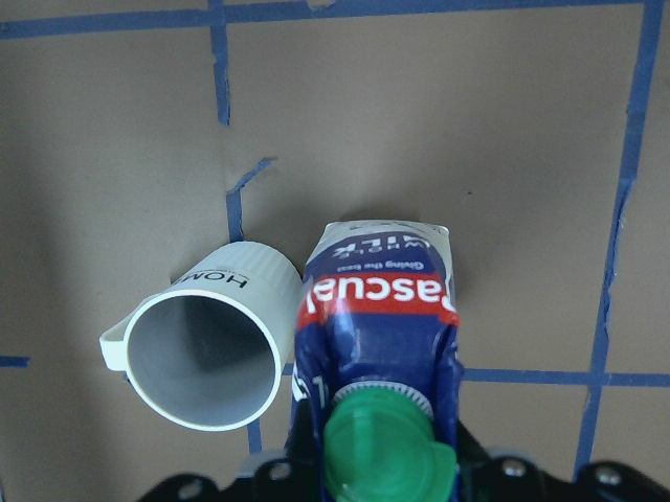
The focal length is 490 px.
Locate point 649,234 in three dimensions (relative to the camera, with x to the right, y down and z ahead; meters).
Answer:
(0.192, -0.010, 0.298)

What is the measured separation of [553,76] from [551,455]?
262mm

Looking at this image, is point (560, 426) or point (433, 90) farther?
point (560, 426)

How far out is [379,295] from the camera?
14.3 centimetres

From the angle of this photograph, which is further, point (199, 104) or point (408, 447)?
point (199, 104)

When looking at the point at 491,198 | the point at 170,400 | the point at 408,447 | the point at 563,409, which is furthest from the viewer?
the point at 563,409

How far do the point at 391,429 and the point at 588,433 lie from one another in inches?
11.41

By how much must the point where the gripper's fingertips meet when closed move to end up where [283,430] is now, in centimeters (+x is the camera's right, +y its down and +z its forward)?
(-5.3, 8.1, 21.5)

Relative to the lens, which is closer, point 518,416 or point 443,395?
point 443,395

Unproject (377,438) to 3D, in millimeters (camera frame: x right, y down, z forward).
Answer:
(10, 46, 120)

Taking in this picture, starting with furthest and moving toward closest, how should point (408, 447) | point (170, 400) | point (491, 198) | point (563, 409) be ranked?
point (563, 409), point (491, 198), point (170, 400), point (408, 447)

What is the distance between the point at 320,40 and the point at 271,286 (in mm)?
146

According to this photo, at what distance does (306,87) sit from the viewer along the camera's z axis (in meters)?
0.294

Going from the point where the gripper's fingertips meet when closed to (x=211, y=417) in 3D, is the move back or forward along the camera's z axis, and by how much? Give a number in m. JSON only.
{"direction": "forward", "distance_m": 0.109}

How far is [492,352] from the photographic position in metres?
0.333

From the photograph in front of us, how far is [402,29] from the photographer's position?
10.95 inches

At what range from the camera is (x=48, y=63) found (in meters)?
0.306

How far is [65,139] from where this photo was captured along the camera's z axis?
320mm

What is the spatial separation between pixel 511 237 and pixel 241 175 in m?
0.177

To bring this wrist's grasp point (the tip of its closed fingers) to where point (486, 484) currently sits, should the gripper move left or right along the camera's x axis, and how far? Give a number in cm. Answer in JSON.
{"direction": "right", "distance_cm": 2.2}

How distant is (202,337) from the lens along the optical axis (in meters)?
0.325

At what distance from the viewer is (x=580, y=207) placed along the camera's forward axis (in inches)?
11.71

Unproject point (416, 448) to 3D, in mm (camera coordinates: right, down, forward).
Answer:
(19, 48, 119)

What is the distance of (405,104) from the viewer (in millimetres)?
290

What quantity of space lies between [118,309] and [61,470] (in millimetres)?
170

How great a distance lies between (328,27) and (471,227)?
14.8 centimetres

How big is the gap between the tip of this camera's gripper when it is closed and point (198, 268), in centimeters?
15.7
